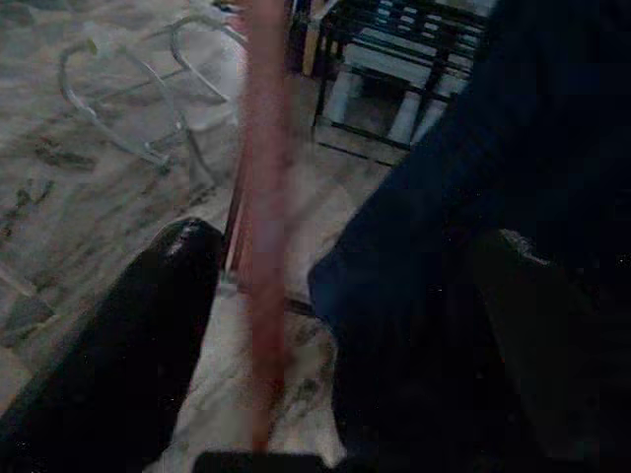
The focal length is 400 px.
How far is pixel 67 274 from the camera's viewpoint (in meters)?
0.762

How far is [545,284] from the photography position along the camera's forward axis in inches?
3.08

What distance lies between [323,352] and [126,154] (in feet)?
2.276

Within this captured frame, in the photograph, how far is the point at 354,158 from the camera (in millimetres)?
1178

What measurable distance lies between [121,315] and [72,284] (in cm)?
82.1

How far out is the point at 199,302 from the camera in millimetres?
86

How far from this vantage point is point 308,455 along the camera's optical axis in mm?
59

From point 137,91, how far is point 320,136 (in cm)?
56.7

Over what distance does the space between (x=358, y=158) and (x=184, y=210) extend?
0.527 metres

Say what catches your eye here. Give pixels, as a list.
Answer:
- pink hanger (265, 196)

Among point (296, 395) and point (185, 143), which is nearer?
point (296, 395)

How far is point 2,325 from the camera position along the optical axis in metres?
0.680

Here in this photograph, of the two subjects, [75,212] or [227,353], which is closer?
[227,353]

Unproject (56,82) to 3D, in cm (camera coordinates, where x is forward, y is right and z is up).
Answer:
(114.6, -74.8, 43.3)

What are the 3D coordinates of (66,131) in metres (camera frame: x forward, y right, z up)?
(1.014, -0.637, 0.258)

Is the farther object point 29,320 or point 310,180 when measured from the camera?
point 310,180

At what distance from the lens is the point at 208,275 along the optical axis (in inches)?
3.63

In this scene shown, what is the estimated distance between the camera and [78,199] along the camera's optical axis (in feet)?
2.892
